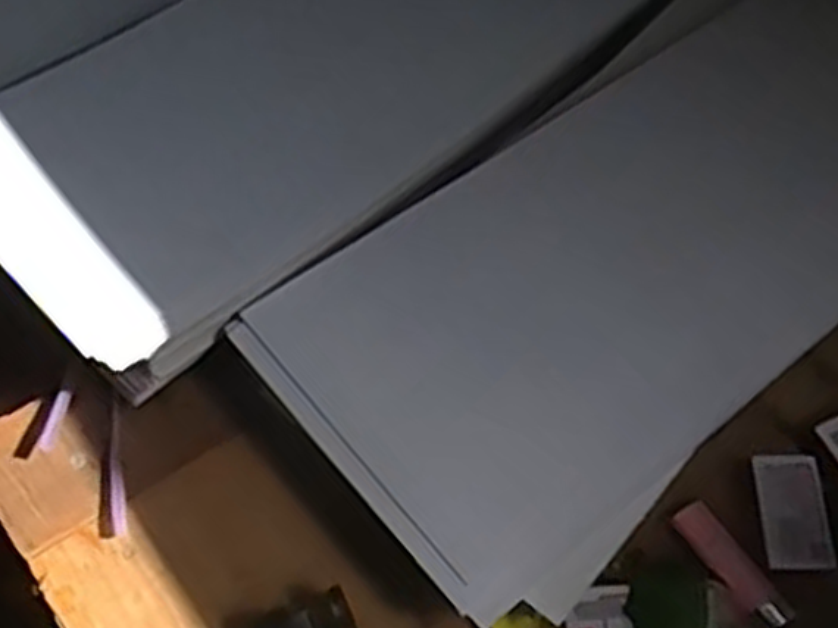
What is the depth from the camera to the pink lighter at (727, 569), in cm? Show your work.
Edges: (683, 506), (783, 627)
True span across the line of sight ~ 8.5 cm
Span in the image = sqrt((783 - 683)**2 + (627 - 506)**2) = 157 px
Focal length ~ 1060 px
Depth = focal length * true span / span in the image = 1060 * 8.5 / 157 = 57.4 cm
